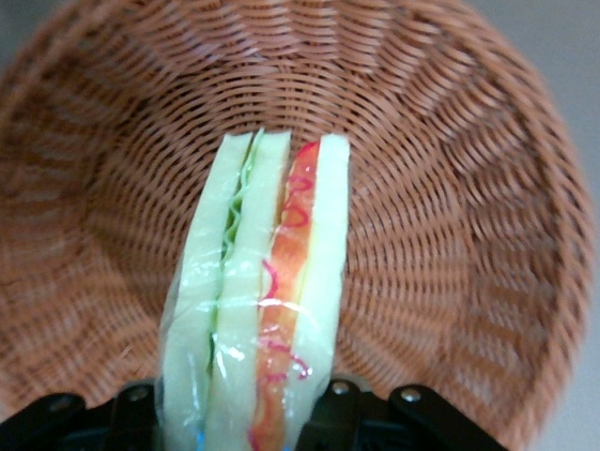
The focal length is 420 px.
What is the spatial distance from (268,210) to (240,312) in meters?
0.035

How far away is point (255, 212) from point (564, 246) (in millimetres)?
144

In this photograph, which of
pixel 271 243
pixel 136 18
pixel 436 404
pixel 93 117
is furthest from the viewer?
pixel 93 117

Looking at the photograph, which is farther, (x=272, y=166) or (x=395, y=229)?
(x=395, y=229)

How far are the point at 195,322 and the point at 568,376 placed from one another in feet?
0.579

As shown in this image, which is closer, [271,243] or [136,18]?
[271,243]

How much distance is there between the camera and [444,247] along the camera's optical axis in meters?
0.224

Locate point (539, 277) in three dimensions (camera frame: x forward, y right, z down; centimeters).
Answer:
(19.7, 11.5, 2.5)

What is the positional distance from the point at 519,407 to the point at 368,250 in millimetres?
106

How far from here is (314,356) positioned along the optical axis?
0.117 m

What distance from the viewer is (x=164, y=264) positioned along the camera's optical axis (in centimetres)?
23.4

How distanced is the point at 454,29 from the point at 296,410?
0.160 metres

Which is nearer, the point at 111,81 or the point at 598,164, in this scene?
the point at 111,81

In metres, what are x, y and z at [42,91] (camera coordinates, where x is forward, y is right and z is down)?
(0.182, -0.113, -0.059)

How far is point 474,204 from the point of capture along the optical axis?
0.217m

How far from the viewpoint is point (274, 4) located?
0.614 ft

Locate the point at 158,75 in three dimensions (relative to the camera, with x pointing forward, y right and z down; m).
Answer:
(0.209, -0.071, -0.076)

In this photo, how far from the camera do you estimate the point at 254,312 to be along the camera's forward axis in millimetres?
119

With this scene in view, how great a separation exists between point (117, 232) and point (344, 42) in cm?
15.8

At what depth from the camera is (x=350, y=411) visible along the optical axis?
4.22 inches

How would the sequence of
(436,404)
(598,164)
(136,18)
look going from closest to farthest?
(436,404), (136,18), (598,164)

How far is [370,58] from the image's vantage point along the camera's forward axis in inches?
7.98

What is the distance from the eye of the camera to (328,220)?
137 mm
